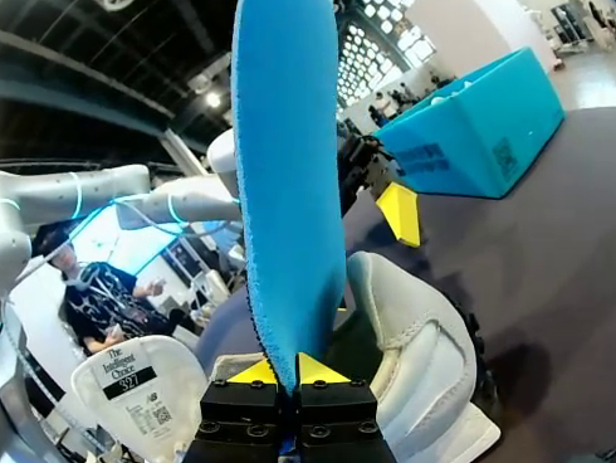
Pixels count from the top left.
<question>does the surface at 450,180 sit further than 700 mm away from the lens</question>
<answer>no</answer>
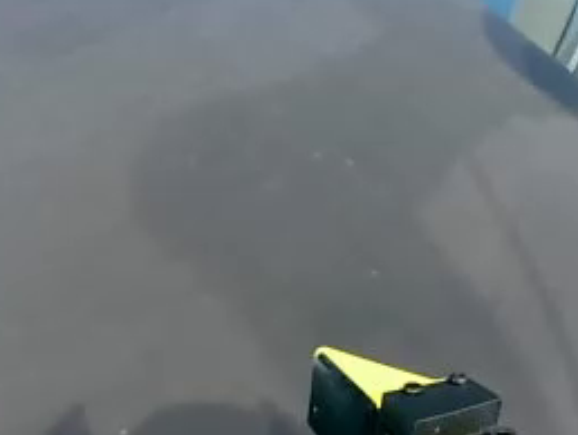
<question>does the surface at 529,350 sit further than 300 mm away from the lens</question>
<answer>no</answer>
